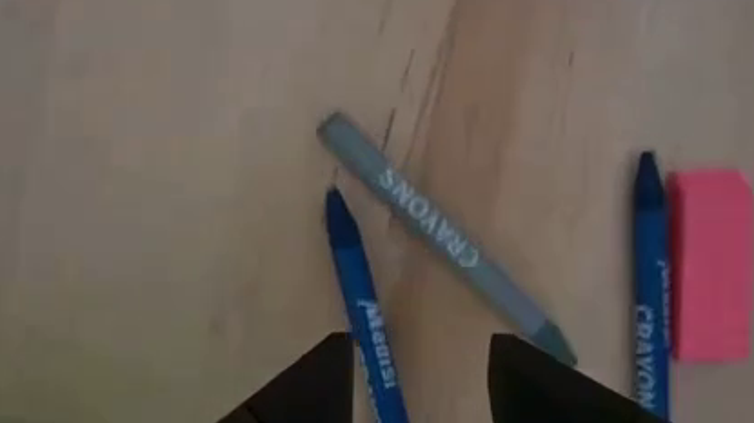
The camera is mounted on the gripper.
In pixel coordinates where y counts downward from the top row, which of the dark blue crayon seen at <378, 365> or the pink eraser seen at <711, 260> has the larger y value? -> the dark blue crayon
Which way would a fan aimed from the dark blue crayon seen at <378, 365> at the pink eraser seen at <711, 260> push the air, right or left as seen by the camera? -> right
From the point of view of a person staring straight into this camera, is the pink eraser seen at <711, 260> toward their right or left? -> left
